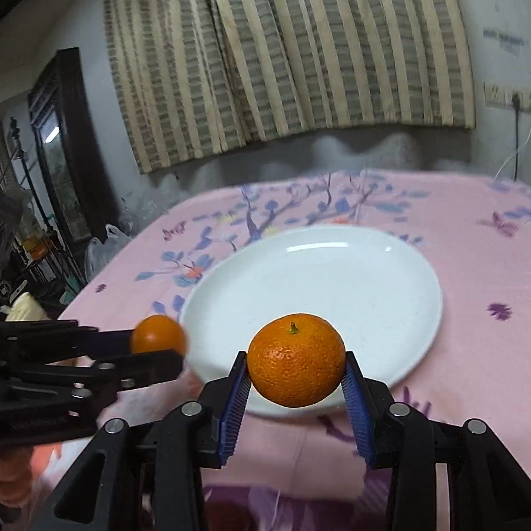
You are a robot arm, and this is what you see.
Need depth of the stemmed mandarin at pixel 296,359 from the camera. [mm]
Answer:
around 104 mm
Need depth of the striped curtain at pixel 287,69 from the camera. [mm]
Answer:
around 640 mm
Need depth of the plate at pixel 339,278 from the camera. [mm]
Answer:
around 299 mm
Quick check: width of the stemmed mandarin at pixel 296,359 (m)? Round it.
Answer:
around 0.04 m
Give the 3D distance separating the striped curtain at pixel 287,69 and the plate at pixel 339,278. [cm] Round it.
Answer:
around 78 cm
